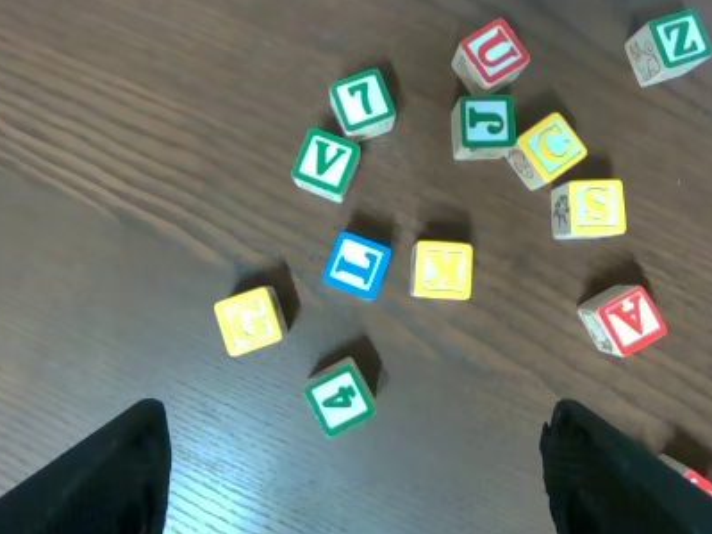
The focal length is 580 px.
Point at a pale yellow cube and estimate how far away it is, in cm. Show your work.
Position in the image: (587, 200)
Endpoints: (551, 211), (622, 207)
Size in pixels = √((622 − 551)² + (211 − 207)²) = 71 px
Actual size ≈ 3.7 cm
Distance = focal length × actual size ÷ size in pixels = 580 × 3.7 ÷ 71 = 30.2 cm
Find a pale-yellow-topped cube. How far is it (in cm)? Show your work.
Position in the image: (247, 311)
Endpoints: (222, 330), (281, 310)
Size in pixels = √((281 − 222)² + (330 − 310)²) = 62 px
Actual size ≈ 3.3 cm
Distance = focal length × actual size ÷ size in pixels = 580 × 3.3 ÷ 62 = 30.9 cm
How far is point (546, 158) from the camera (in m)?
0.318
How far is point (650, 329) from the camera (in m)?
0.309
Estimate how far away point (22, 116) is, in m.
0.352
